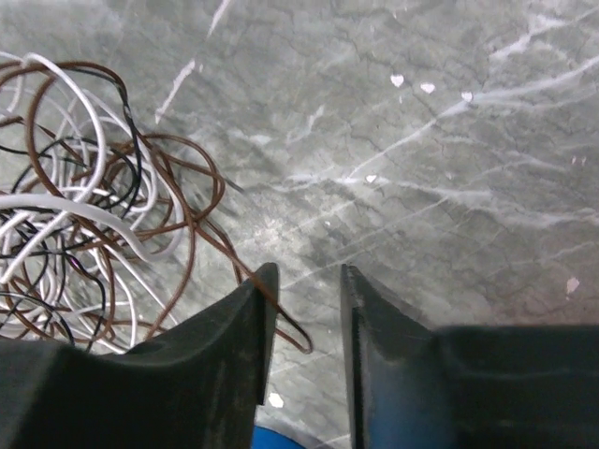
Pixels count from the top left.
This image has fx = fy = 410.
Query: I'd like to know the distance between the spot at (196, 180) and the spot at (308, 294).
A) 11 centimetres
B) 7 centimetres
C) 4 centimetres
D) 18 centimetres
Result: B)
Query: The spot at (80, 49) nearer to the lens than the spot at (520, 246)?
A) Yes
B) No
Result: B)
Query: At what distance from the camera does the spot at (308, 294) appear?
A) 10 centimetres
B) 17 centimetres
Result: B)
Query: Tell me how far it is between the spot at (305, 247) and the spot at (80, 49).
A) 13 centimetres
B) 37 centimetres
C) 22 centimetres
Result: A)
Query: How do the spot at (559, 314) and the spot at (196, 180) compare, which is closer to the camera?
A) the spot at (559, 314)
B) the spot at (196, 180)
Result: A)
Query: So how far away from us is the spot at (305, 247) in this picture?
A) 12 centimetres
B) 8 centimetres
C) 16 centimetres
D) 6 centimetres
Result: C)
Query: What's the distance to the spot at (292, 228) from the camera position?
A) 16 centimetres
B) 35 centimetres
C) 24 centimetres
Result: A)
